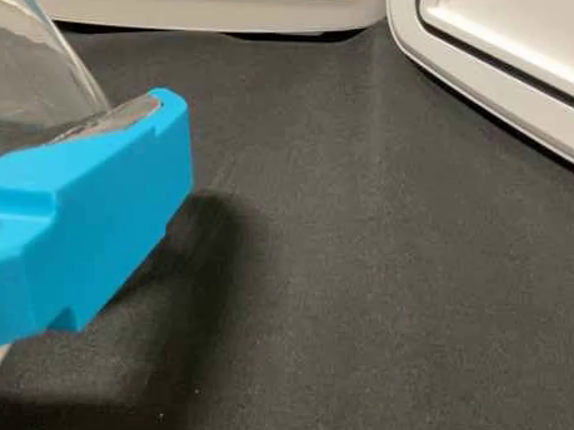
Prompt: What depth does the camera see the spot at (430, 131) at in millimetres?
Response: Its depth is about 264 mm.

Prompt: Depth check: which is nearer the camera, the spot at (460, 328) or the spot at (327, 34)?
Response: That's the spot at (460, 328).

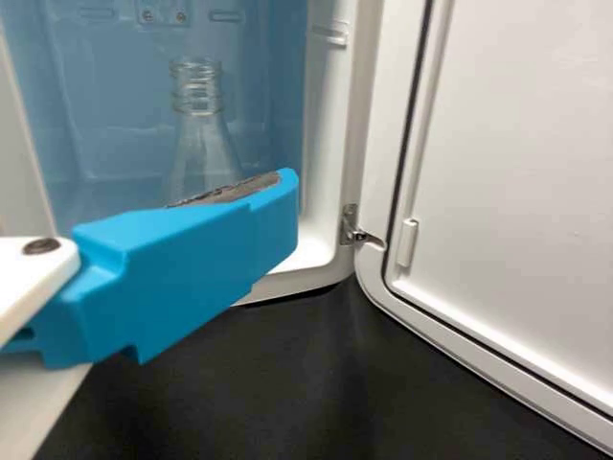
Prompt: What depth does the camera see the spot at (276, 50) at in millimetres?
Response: Its depth is about 408 mm.

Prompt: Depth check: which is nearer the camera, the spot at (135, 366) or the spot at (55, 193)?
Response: That's the spot at (135, 366).

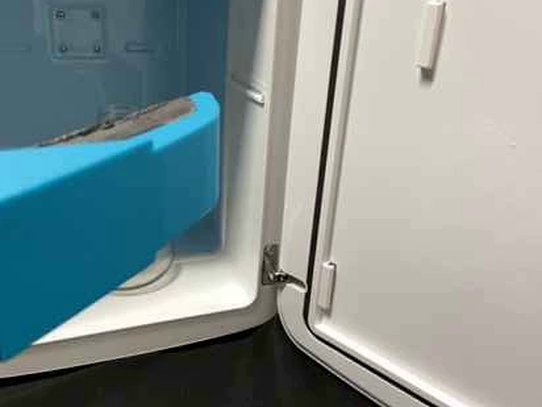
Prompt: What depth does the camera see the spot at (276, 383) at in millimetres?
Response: Its depth is about 409 mm.

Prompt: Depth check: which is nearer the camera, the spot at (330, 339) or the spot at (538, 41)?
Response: That's the spot at (538, 41).

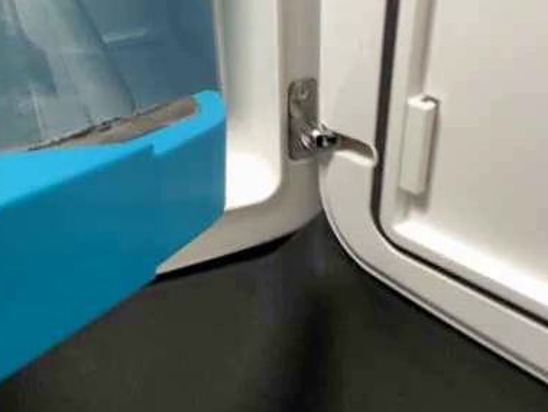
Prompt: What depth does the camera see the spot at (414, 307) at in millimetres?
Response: Its depth is about 245 mm.

